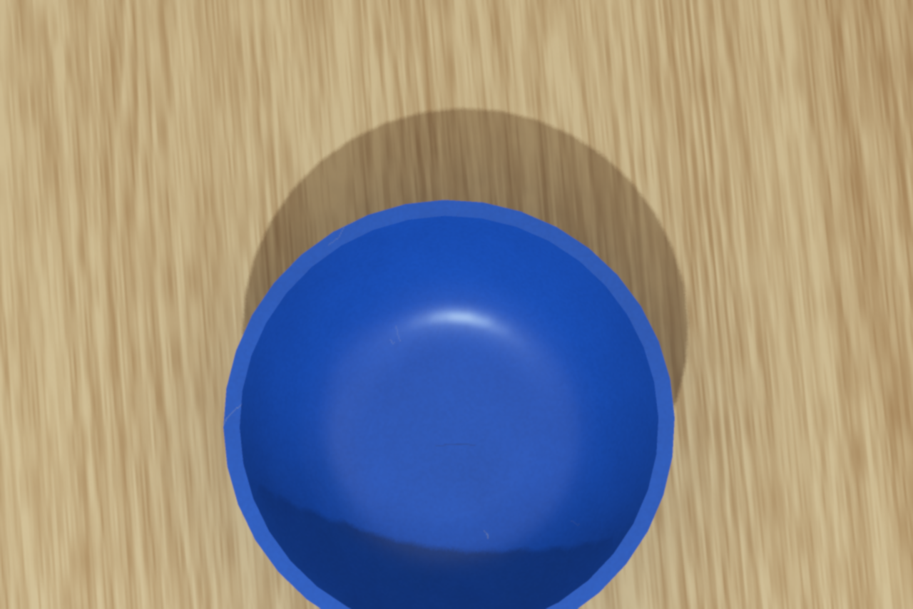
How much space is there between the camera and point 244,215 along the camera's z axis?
1.932 ft

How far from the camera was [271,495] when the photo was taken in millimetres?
562

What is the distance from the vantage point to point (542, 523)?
1.885ft

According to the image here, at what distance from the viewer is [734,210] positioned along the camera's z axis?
0.589 m

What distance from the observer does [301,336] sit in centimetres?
57.0

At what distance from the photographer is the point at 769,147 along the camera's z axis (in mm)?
591

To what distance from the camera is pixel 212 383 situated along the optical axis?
1.918 feet

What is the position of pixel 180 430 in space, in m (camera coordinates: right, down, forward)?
(-0.054, 0.024, 0.583)

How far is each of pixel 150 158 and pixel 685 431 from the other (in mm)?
117

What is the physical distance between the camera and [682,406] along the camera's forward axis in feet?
1.916

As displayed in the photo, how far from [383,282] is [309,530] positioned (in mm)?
50

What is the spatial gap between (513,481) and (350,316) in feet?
0.146

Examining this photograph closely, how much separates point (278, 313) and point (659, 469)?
7.6cm

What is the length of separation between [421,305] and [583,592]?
0.067 meters

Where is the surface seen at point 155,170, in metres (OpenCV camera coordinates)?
(-0.059, -0.026, 0.590)

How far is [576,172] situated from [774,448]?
0.217 feet

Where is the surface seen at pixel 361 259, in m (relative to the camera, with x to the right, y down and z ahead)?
(-0.018, -0.008, 0.568)

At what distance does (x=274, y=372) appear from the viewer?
567 millimetres
